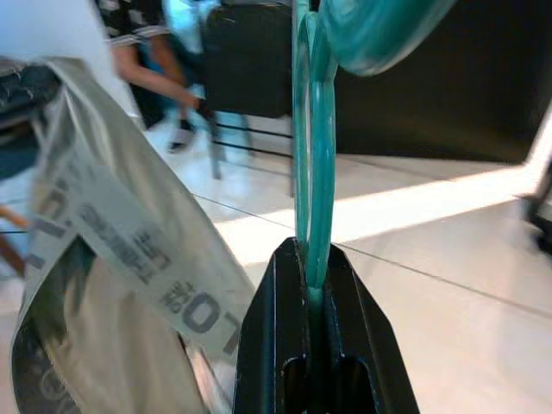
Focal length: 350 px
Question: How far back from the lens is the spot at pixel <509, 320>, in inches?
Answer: 33.5 inches

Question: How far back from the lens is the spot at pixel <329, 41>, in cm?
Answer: 6.5 centimetres

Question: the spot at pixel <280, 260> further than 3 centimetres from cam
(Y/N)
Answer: Y

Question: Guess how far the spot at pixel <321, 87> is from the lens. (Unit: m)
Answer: 0.070 metres

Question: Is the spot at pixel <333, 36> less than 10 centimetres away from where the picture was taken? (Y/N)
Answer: Y

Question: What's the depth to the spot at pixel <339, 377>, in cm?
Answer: 6.4 centimetres

